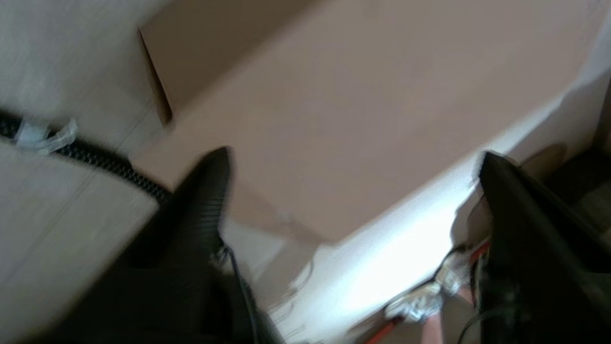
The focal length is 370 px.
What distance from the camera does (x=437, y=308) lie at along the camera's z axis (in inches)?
61.59

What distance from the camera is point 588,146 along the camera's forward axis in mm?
1242

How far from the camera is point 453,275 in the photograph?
149.0cm

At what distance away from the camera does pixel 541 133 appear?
988mm

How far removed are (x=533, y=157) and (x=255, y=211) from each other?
1038mm

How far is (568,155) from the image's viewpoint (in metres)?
1.22

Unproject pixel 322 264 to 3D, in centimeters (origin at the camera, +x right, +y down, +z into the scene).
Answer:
(4.5, 23.4, 92.3)

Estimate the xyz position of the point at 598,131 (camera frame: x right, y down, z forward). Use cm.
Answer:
(99.5, -13.8, 118.0)

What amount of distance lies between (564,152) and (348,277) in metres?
0.83

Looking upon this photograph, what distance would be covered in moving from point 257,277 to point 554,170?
1.12 metres

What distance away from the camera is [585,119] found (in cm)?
106.9

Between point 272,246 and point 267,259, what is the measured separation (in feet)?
0.14

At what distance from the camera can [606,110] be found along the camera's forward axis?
108.6cm

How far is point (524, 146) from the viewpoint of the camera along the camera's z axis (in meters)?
0.99

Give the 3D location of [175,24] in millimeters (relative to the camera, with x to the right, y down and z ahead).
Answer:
(-94, -107, 273)

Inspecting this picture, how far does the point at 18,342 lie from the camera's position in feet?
1.82
